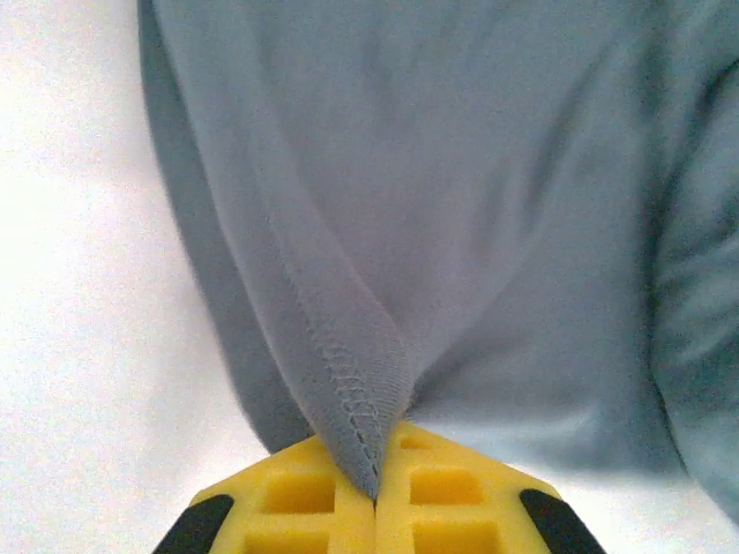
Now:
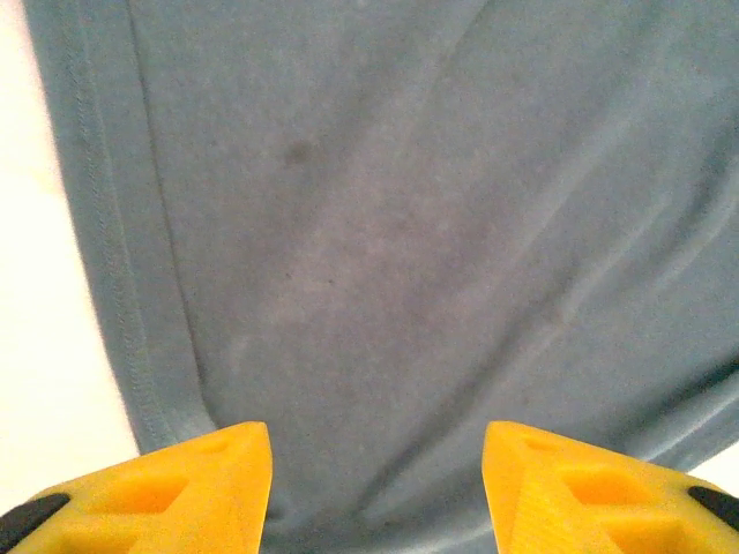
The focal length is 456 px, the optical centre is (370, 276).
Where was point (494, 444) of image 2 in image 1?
on the gripper
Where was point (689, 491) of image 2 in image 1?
on the gripper
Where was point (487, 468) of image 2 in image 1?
on the gripper
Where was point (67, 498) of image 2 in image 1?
on the gripper
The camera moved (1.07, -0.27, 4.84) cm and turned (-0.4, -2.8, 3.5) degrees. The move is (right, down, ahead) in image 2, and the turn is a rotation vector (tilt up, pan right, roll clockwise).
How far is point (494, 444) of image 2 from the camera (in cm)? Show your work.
Same point in image 1: it moves with the camera, so can't triangulate
Depth ~ 8.6 cm
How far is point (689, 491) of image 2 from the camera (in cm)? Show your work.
Same point in image 1: it moves with the camera, so can't triangulate
Depth ~ 6.3 cm
